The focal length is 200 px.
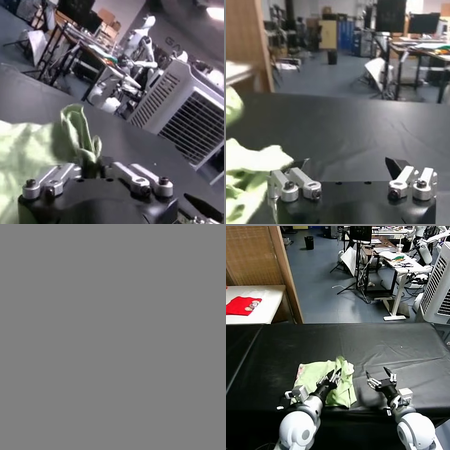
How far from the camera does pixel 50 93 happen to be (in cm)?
57.7

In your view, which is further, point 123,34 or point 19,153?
point 123,34

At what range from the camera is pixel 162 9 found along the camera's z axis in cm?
697.8

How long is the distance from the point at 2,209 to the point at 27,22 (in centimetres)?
624.5

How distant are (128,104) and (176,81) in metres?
2.120

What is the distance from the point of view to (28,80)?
55.4 cm

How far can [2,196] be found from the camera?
231 millimetres

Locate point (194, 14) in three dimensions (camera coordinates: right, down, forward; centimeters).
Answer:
(265.2, -318.4, 694.0)

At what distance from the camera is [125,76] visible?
5.758 feet

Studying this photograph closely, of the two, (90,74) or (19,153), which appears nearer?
(19,153)

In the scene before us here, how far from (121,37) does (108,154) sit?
7692 mm

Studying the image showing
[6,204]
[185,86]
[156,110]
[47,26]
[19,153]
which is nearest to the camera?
[6,204]

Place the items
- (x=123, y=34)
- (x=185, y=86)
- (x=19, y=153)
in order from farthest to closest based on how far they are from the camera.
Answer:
1. (x=123, y=34)
2. (x=185, y=86)
3. (x=19, y=153)

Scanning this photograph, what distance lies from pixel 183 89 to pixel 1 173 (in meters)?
1.244

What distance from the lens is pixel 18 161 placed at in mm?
283

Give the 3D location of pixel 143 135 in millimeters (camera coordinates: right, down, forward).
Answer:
(117, 88, 778)

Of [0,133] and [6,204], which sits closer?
[6,204]

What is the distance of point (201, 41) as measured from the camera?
7196mm

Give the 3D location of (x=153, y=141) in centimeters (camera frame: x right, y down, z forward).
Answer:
(15.6, 11.3, 79.6)

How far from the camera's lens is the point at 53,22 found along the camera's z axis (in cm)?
343.0

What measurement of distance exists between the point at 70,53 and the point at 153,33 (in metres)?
5.844

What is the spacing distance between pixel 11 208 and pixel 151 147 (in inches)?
22.21

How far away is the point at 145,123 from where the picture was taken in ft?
4.961
